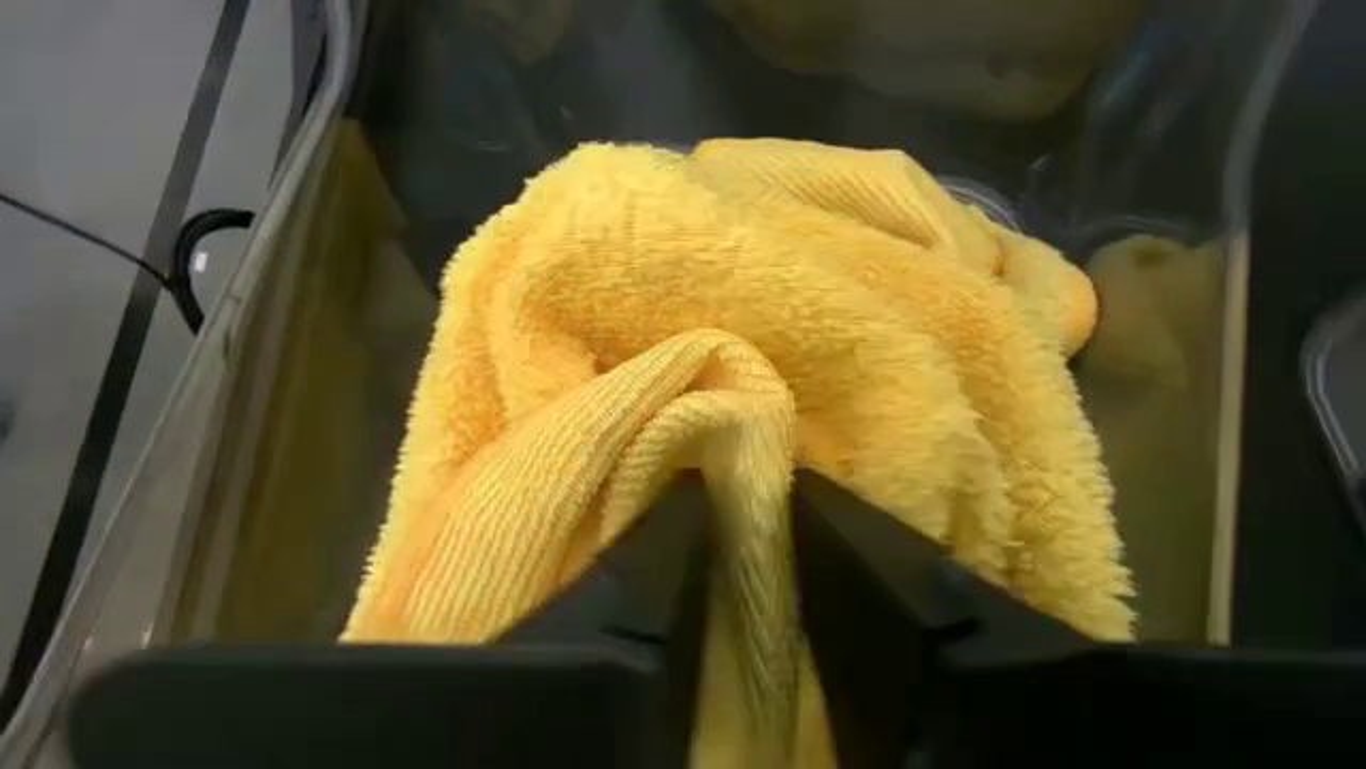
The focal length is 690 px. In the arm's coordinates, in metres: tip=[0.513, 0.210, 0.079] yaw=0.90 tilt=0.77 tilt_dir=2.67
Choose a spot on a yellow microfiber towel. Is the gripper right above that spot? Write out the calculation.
Yellow microfiber towel: at (737, 310)
Spot straight below the gripper: (752, 511)
Error right in the image ≈ 0.000 m
Error up in the image ≈ 0.029 m
Image right, in the arm's axes = (cos(yaw), sin(yaw)) = (cos(0.90), sin(0.90)) = (0.622, 0.783)
Image up, in the arm's axes = (-sin(yaw), cos(yaw)) = (-0.783, 0.622)
Move = error right × image right + error up × image up = 0.000 × (0.622, 0.783) + 0.029 × (-0.783, 0.622) = (-0.023, 0.018) m
New position = tip + move = (0.513, 0.210) + (-0.023, 0.018) = (0.490, 0.228) m
Length of the move = √((-0.023)² + 0.018²) = 0.029 m
Lined up (within 0.02 m)? 0.029 ≥ 0.02, so no
